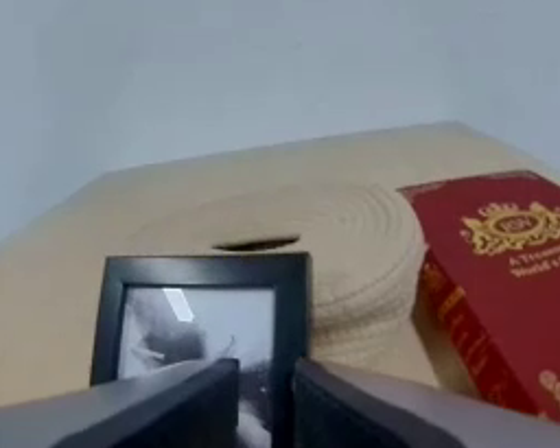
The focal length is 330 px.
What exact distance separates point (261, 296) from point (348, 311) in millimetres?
46

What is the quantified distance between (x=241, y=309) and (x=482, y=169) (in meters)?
0.484

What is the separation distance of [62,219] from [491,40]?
43.00 inches

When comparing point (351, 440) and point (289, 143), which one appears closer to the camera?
point (351, 440)

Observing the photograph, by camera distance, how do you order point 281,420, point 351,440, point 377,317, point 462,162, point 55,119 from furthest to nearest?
point 55,119 > point 462,162 > point 377,317 > point 281,420 > point 351,440

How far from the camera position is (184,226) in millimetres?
252

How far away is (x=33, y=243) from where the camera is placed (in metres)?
0.514

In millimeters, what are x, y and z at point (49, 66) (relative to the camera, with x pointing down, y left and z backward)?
(-454, 674, -778)

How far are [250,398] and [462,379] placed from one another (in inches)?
5.54

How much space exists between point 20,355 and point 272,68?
0.761 meters

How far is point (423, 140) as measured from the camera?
66.2 centimetres

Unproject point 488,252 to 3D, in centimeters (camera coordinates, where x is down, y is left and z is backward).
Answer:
(2.3, -15.6, -22.6)

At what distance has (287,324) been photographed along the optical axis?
0.141 meters

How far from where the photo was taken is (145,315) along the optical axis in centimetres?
14.9

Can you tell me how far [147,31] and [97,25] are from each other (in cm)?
15.4

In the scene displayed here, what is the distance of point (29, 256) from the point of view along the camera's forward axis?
466mm

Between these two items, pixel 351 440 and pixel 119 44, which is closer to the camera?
pixel 351 440

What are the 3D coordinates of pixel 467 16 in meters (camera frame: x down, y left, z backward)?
(-0.506, -0.469, -0.671)

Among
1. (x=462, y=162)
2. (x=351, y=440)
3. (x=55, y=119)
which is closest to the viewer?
(x=351, y=440)

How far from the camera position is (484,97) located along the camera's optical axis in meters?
0.758

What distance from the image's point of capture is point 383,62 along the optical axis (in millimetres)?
742

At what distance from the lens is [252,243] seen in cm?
23.5

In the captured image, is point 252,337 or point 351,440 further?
point 252,337
